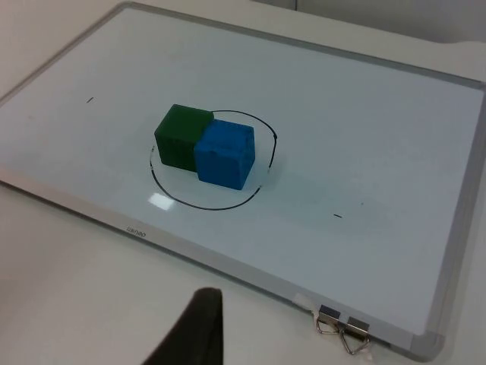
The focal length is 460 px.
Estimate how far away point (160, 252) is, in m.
0.454
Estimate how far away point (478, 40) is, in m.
0.691
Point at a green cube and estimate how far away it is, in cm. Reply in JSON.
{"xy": [181, 128], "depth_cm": 49.0}
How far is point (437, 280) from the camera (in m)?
0.419
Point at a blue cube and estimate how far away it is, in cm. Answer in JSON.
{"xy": [225, 148], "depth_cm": 46.4}
